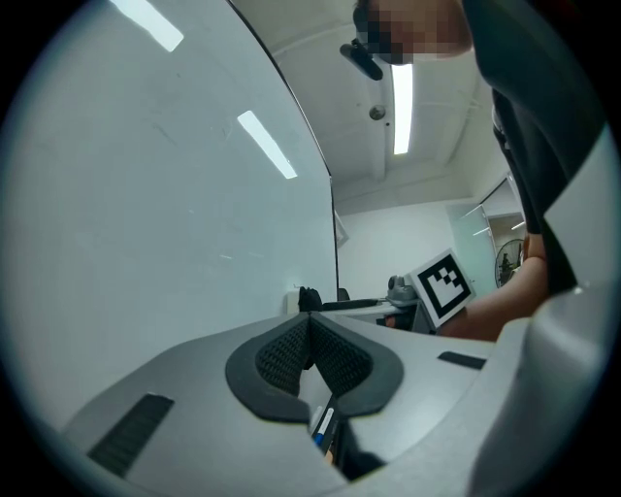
1. Can you tell me whether point <337, 172> or point <187, 256> is closer to the camera? Answer in a sentence.
Of point <337, 172> and point <187, 256>, the camera is closer to point <187, 256>.
2. In this photo, does point <301, 153> lie less than 0.7 m from the point the shot was taken from?
yep
3. Which one is more distant from the lens: point <420, 179> or point <431, 144>? Answer in a sentence.
Comparing how far point <420, 179> and point <431, 144> are from the camera, the farther is point <420, 179>.
4. Of the two, point <423, 304> and point <395, 270>, which is closest to the camera? Answer in a sentence.
When point <423, 304> and point <395, 270> are compared by distance to the camera, the closer is point <423, 304>.
5. Please determine how far apart point <301, 153> and point <423, 304> are. Tell me briefly.
The distance separating point <301, 153> and point <423, 304> is roughly 0.40 m.
